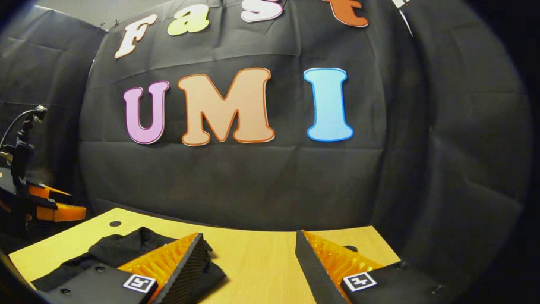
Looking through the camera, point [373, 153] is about 27.6 in away.
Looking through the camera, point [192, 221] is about 29.2 in away.
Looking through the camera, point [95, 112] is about 30.5 in away.
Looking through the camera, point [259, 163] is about 28.5 in away.
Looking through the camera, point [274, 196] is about 28.5 in away.
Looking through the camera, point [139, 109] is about 29.5 in away.
